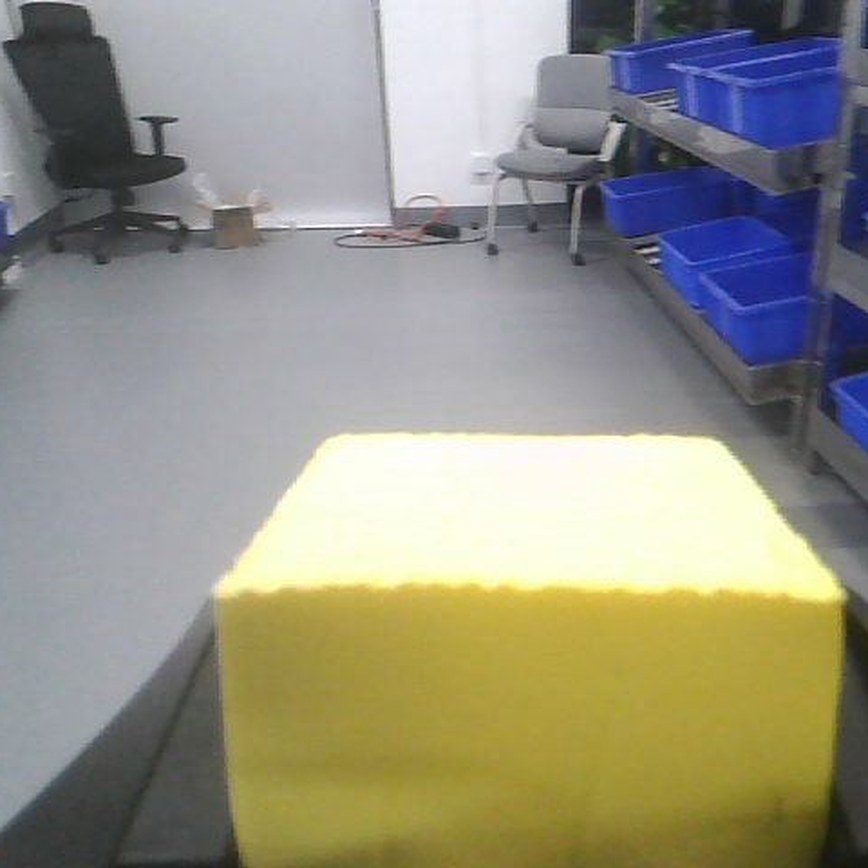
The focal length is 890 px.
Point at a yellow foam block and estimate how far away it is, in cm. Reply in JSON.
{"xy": [510, 651], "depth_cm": 7.4}
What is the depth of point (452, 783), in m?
0.078
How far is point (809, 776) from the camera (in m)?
0.080
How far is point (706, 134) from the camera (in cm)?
239.1
